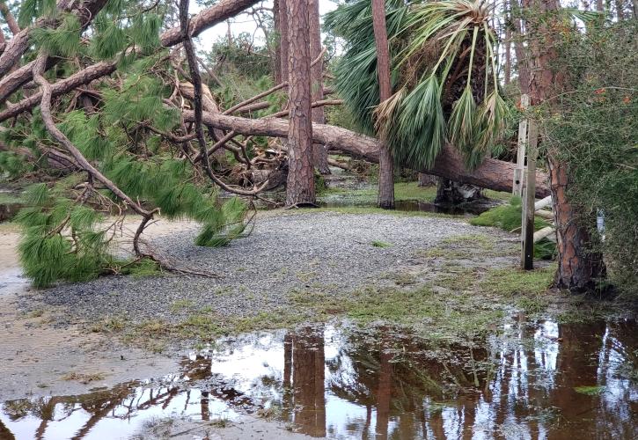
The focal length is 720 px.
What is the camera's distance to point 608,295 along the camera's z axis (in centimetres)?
624

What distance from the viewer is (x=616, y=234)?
4816 millimetres

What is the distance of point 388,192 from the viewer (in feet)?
42.7

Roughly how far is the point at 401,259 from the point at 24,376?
180 inches

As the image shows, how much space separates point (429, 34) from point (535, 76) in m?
5.99

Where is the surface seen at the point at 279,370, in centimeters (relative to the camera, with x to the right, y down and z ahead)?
(-26, 98, 467)

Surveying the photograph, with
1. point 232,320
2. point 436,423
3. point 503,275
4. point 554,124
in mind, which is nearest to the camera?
point 436,423

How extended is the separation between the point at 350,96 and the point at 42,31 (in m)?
6.95

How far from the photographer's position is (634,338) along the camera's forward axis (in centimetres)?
523

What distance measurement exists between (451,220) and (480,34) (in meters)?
3.31

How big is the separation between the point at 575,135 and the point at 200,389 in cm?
288

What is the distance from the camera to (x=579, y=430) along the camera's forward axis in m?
3.63

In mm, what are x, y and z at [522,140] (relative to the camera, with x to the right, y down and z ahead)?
(2161, -847, 7625)

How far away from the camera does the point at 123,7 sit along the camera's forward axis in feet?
21.5

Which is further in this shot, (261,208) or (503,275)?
(261,208)

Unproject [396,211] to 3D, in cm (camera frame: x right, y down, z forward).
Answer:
(134, -14, 1241)

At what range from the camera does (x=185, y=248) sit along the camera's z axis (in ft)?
29.7

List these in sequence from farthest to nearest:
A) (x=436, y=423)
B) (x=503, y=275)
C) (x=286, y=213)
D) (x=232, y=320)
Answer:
(x=286, y=213), (x=503, y=275), (x=232, y=320), (x=436, y=423)

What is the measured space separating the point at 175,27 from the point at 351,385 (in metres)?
7.47

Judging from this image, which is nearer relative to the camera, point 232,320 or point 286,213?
point 232,320

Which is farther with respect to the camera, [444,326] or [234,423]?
[444,326]

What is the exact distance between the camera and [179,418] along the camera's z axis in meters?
3.87

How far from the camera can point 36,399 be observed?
164 inches
